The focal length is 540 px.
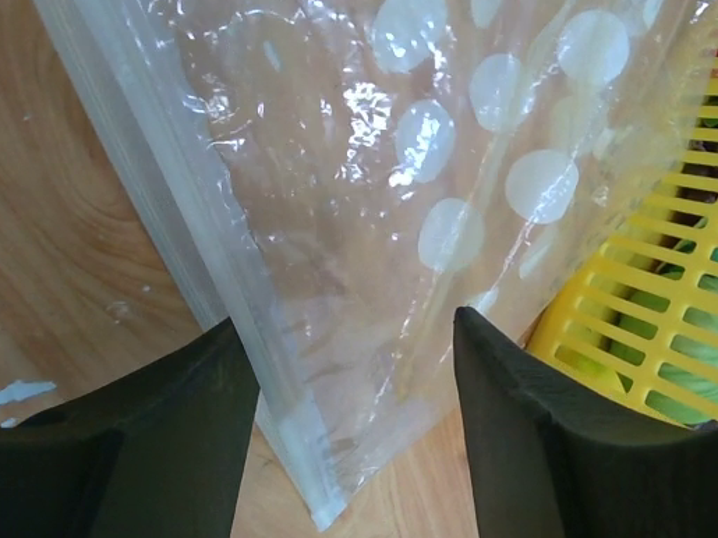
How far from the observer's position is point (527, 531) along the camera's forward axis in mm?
77

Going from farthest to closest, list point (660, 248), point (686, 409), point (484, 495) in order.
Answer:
point (660, 248), point (686, 409), point (484, 495)

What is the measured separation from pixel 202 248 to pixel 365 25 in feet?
0.27

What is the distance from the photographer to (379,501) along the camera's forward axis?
9.88 inches

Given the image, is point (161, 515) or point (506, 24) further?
point (506, 24)

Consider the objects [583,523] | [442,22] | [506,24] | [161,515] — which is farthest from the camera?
[506,24]

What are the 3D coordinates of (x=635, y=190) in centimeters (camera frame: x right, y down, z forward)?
(15.0, -4.3, 28.6)

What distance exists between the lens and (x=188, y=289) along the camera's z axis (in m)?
0.15

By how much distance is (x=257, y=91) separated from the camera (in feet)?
0.47

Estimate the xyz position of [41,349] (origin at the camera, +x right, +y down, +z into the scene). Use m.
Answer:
(-0.073, 0.018, 0.127)

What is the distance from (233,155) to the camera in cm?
14.5

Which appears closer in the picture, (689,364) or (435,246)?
(435,246)

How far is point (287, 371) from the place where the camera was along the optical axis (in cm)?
18.4

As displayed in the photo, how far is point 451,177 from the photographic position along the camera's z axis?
21.2 centimetres

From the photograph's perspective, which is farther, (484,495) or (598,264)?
(598,264)

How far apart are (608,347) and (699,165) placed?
0.11 meters

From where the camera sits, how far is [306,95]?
155mm

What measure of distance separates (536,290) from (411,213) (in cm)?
11.4

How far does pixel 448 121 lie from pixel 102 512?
0.17 metres

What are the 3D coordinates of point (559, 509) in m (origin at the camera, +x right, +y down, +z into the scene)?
(0.024, 0.028, 0.063)

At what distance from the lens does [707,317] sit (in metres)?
0.25

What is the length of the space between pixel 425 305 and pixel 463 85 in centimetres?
8.9

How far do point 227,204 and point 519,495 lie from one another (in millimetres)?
104
